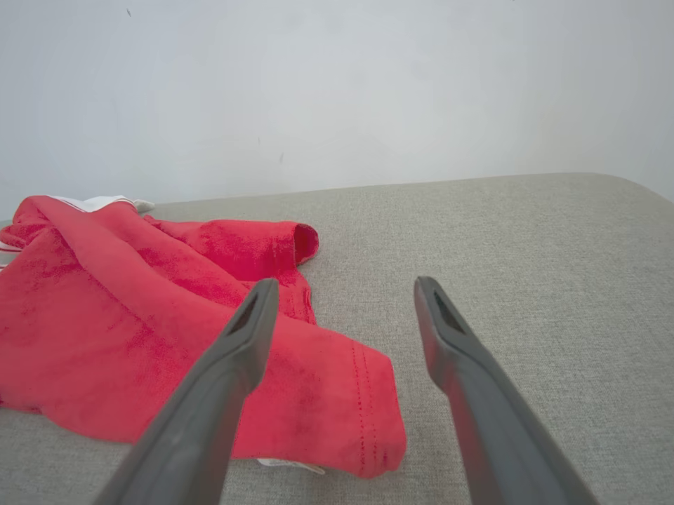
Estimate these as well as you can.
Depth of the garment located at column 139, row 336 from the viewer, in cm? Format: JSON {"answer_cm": 24.3}
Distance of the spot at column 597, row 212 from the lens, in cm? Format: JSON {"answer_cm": 32.8}
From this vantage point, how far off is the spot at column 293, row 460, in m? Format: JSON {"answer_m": 0.146}
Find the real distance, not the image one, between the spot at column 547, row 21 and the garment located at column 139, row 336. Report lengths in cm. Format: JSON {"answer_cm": 64.9}
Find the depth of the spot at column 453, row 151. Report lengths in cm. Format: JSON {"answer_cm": 59.9}
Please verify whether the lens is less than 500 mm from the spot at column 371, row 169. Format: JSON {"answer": false}
